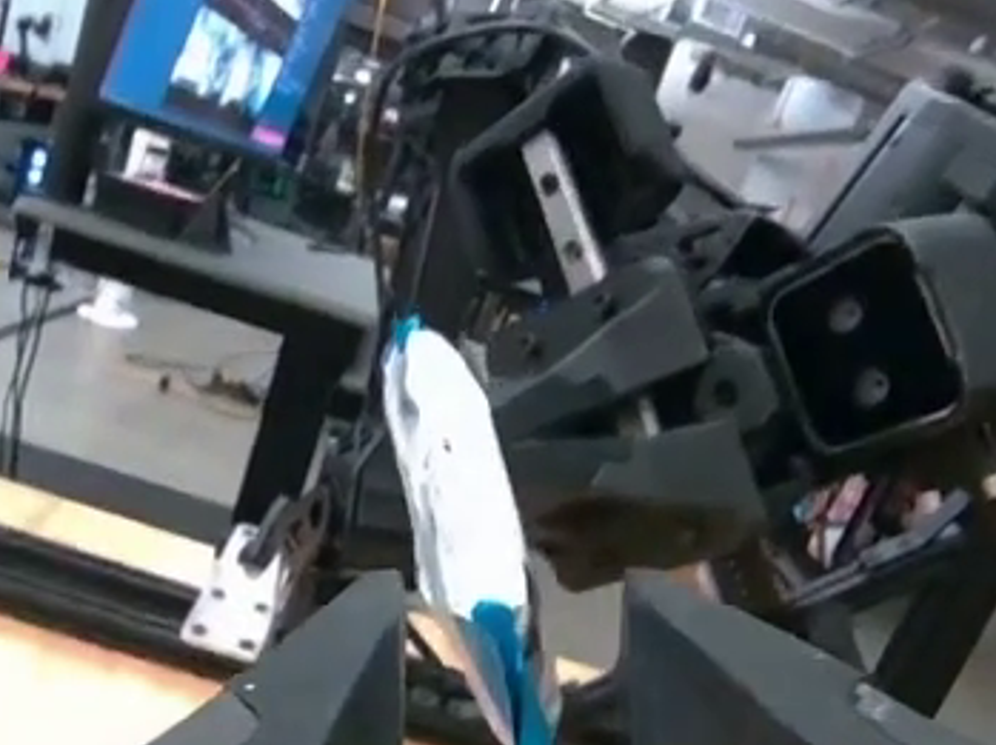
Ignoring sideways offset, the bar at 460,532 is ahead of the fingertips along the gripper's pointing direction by 1 cm.
